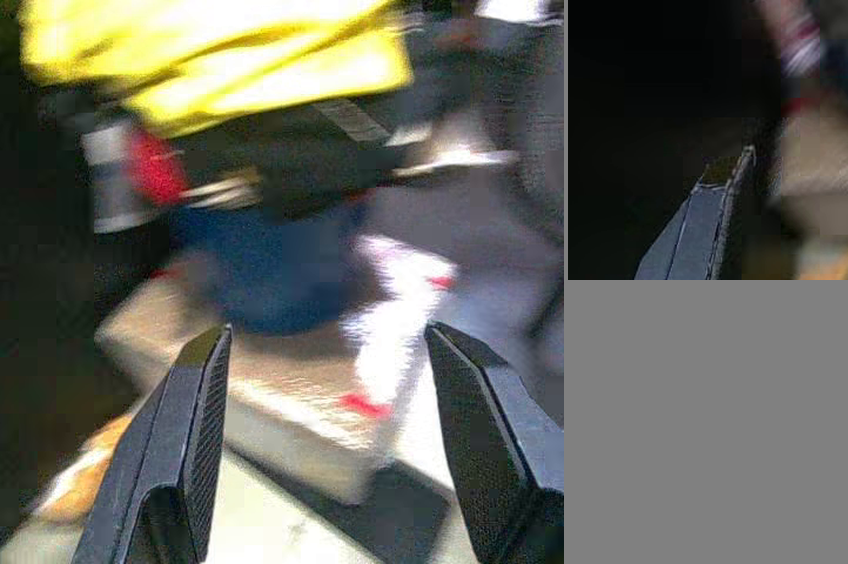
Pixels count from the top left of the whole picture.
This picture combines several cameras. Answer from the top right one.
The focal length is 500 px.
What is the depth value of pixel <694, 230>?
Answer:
Approximately 8.3 cm.
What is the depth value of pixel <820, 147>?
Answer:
Approximately 54.1 cm.
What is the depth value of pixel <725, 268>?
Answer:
Approximately 8.0 cm.
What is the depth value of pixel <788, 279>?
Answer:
Approximately 68.3 cm.
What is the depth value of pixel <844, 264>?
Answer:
Approximately 68.7 cm.
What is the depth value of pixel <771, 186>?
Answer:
Approximately 58.2 cm.
